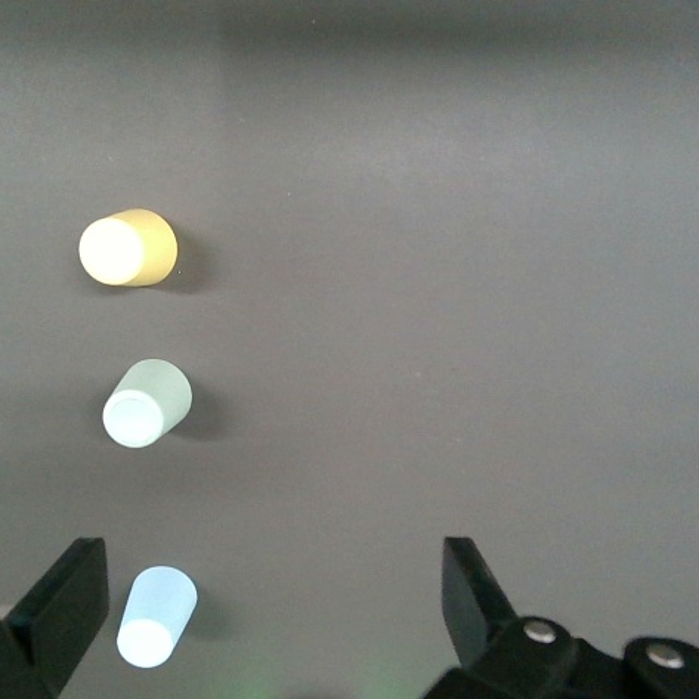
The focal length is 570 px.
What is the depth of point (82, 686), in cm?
69.5
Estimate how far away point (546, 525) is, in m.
0.639
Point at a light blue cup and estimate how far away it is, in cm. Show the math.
Location: (157, 618)
Edge pixels: (126, 604), (183, 629)
Apparent size = √((183 - 126)² + (629 - 604)²) = 62 px
Actual size ≈ 6.6 cm
Depth = focal length × actual size / apparent size = 570 × 6.6 / 62 = 60.7 cm
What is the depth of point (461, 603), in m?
0.130
